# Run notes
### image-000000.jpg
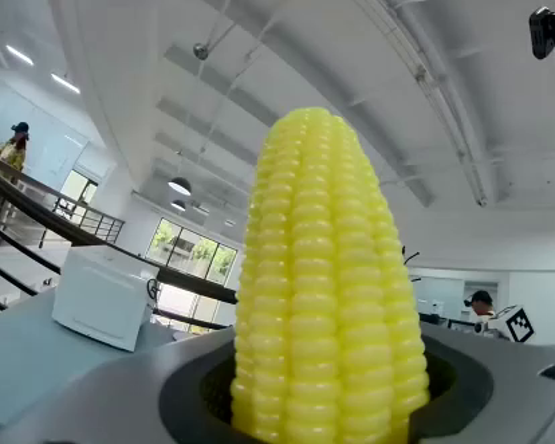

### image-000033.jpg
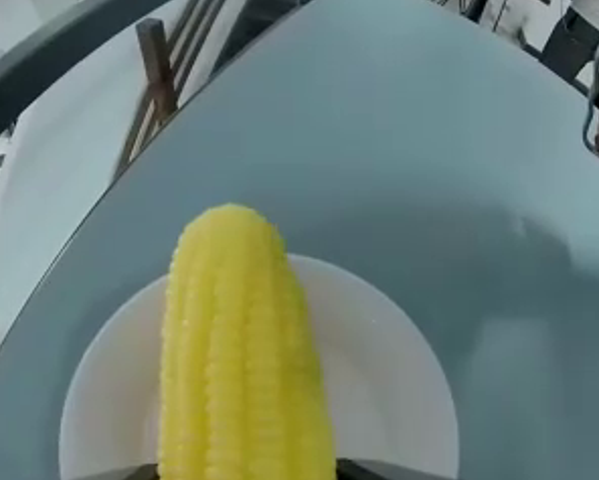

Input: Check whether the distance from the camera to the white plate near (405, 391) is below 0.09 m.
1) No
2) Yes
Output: 1
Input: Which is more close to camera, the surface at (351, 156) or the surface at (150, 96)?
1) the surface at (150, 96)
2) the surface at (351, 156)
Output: 2
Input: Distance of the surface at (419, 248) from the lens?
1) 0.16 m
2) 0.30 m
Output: 1
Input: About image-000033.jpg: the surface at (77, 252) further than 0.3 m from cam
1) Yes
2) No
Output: 2
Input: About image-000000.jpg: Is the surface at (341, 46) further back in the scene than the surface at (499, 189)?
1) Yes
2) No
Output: 2
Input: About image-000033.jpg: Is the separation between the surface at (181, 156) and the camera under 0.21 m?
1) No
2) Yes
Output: 2
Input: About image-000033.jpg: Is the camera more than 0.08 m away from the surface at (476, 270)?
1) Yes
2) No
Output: 1
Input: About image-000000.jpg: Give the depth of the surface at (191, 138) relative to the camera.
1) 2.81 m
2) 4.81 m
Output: 2
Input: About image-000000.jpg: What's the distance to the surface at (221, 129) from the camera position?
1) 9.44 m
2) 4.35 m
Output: 2
